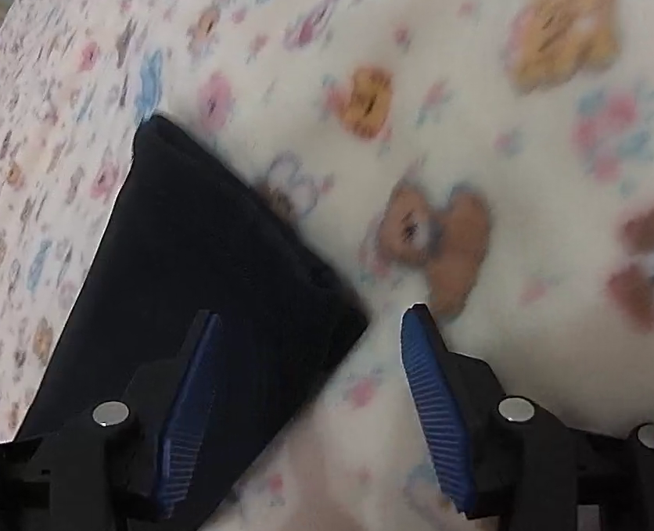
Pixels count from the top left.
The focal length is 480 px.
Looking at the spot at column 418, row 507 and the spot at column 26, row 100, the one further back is the spot at column 26, row 100.
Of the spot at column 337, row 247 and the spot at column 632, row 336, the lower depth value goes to the spot at column 632, row 336.
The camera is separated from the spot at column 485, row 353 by 9.3 cm.
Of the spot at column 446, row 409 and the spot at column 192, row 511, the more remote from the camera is the spot at column 192, row 511.
